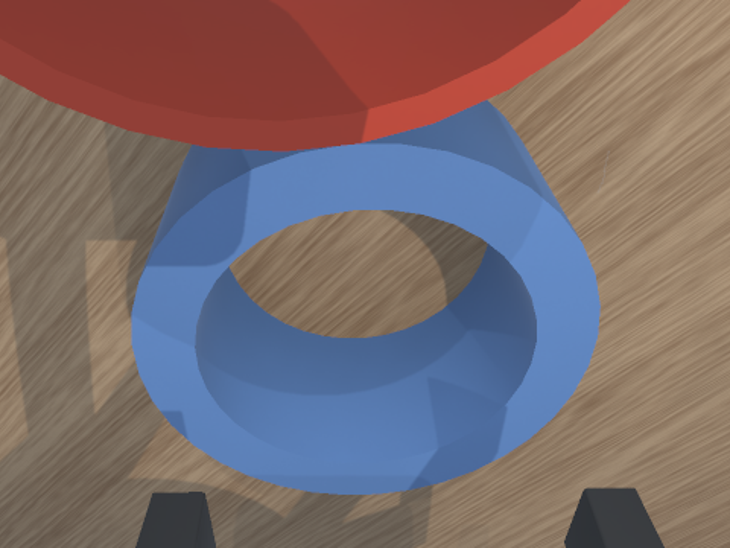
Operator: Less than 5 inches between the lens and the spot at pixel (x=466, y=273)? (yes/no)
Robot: No.
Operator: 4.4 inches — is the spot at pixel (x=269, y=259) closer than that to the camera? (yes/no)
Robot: No.
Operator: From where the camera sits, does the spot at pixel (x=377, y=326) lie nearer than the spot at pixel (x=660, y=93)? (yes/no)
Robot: No.
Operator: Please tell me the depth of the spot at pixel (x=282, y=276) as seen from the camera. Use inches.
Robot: 7.5
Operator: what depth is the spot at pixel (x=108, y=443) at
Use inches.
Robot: 9.1
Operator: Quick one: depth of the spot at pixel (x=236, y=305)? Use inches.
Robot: 7.3
